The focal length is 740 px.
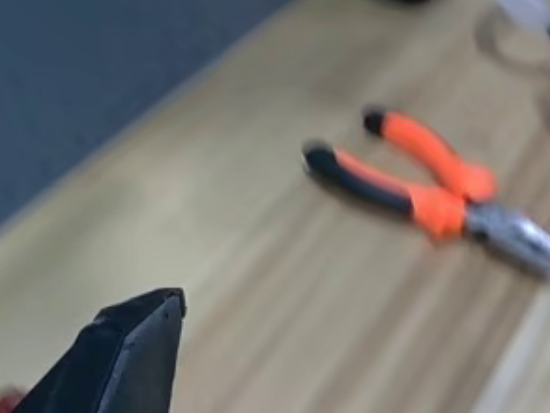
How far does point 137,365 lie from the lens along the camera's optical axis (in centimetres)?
10.2

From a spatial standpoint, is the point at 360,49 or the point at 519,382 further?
the point at 360,49

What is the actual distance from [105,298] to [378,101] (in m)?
0.195

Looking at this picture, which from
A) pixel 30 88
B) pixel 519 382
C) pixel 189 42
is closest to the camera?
pixel 519 382

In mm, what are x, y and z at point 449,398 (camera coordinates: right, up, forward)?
(70, -78, 287)

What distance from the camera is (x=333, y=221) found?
0.362m

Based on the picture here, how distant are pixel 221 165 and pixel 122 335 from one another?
295 mm

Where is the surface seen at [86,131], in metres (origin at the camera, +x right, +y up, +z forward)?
(-0.095, 0.037, 0.388)

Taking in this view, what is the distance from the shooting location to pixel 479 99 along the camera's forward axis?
430mm

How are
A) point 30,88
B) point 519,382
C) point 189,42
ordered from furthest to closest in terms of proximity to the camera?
point 189,42 → point 30,88 → point 519,382

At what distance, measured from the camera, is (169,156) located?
1.319 feet

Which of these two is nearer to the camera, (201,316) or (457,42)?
(201,316)

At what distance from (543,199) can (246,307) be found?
16.3cm

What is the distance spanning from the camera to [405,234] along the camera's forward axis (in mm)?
354

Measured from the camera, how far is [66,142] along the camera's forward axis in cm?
37.9

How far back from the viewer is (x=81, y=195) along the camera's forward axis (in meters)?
0.382

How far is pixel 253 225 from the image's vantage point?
0.362m

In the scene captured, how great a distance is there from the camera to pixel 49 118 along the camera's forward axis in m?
0.365

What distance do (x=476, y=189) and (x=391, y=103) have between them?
94 millimetres

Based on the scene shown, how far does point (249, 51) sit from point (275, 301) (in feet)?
0.653

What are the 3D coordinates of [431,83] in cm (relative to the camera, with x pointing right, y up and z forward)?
(9.3, 7.4, 44.3)

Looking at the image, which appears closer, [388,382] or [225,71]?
[388,382]

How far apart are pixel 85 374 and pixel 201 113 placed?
13.46 inches
